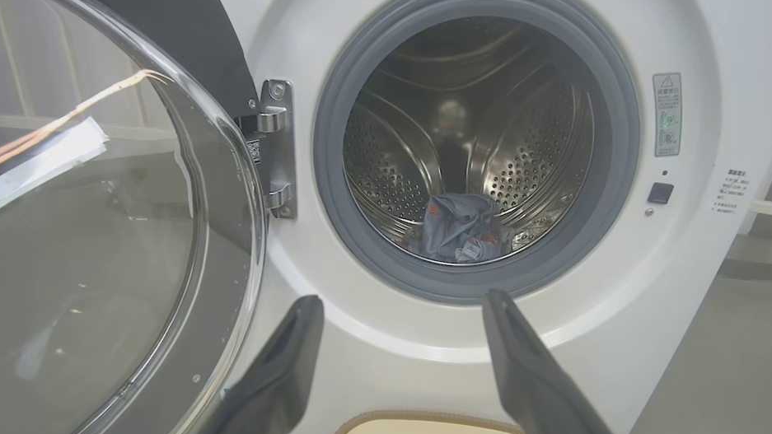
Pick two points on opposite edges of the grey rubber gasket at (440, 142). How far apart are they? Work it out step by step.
True size ≈ 31.8 cm
Edges: (314, 164), (637, 110)
Apparent size = √((637 - 314)² + (164 - 110)²) = 327 px
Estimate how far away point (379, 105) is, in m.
0.68
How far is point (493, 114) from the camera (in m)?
0.70
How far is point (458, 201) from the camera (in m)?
0.62
